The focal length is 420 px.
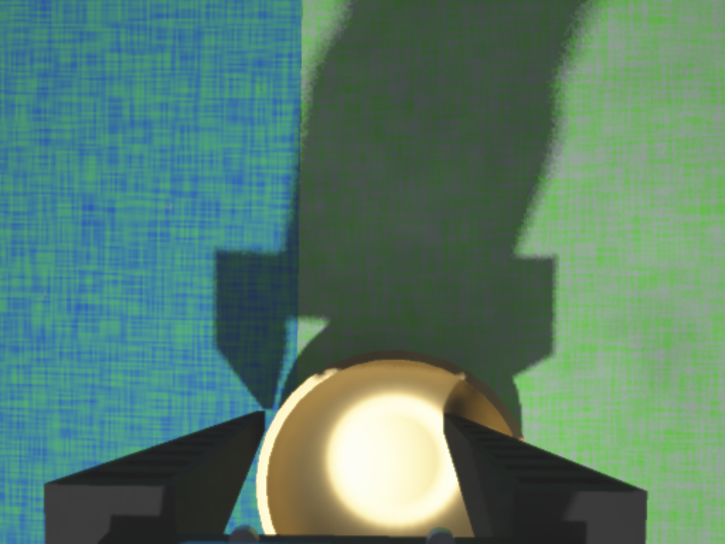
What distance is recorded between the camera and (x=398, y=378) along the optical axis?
14.9 centimetres

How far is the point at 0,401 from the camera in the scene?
0.529 feet

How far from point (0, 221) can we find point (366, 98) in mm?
145

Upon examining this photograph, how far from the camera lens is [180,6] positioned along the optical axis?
6.17 inches

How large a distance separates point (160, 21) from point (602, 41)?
0.162 m

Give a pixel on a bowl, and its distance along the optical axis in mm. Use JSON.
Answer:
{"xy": [373, 448], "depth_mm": 153}

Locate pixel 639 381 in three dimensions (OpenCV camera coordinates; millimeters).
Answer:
(101, 40, 154)

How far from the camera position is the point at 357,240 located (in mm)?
156

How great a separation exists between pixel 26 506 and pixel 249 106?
6.84 inches

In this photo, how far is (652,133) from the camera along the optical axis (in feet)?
0.501

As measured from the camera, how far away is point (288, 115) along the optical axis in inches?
6.15

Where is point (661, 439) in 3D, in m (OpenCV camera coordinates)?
(0.109, 0.061, 0.154)

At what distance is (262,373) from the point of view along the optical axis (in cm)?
15.8

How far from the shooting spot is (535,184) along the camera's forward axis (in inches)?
6.07

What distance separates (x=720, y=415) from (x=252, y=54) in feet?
0.706
